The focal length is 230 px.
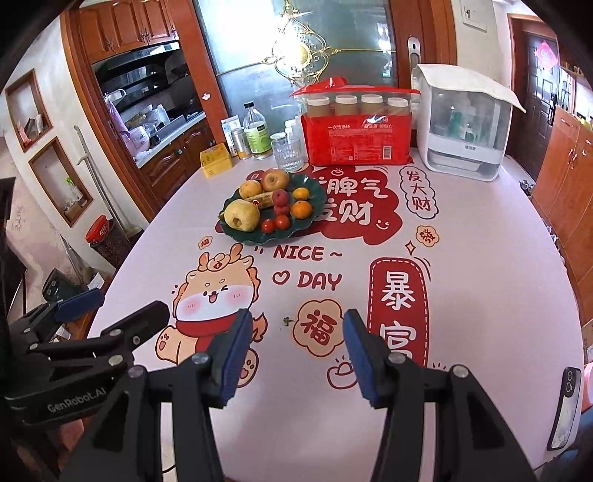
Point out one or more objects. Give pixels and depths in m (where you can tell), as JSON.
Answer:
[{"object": "dark green plate", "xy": [313, 217], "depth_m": 0.441}, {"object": "white appliance", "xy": [463, 122], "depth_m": 0.380}, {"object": "phone", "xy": [565, 408]}, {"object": "large yellow pear", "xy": [242, 215], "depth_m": 0.424}, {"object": "glass tumbler", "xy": [287, 156]}, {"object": "red-yellow apple", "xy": [275, 180], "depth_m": 0.496}]

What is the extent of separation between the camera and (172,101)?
1.689 meters

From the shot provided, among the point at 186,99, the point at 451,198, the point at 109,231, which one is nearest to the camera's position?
the point at 451,198

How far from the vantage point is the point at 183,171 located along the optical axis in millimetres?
1526

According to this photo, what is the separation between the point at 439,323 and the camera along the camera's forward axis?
0.914 feet

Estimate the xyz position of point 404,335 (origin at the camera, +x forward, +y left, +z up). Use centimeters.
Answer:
(28.2, -15.2, -11.4)

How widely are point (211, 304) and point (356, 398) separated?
281 mm

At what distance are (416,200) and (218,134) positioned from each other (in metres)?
0.732

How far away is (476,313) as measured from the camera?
0.887ft

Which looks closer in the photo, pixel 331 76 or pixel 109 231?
pixel 331 76

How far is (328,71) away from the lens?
1.711ft

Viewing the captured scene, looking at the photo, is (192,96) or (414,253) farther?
(192,96)

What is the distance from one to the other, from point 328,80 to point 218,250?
1.620 feet

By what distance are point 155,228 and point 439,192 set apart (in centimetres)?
77.4

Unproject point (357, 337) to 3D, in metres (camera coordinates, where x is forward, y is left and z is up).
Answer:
(0.097, -0.028, -0.038)

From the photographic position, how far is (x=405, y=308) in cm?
30.7

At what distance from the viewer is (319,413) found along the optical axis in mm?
238

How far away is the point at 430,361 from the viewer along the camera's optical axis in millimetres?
249
